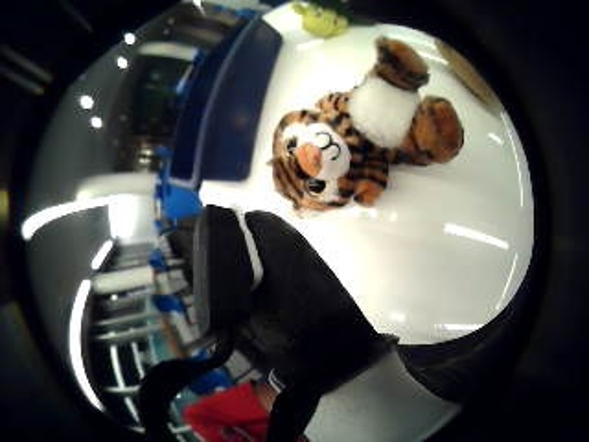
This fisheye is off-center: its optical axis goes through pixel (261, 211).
I'd like to know which is nearer the camera: the point at (184, 102) or the point at (267, 209).
the point at (267, 209)
For my depth test, please say which of the point at (334, 162) and the point at (196, 188) is the farther object.
the point at (196, 188)
Tell me the distance between the point at (381, 186) and the point at (196, 188).
18.8 centimetres
Is the point at (376, 186) or is the point at (194, 91) the farther one from the camera?
the point at (194, 91)
is the point at (381, 186) closer than 3 centimetres to the camera
Reply YES or NO.
NO
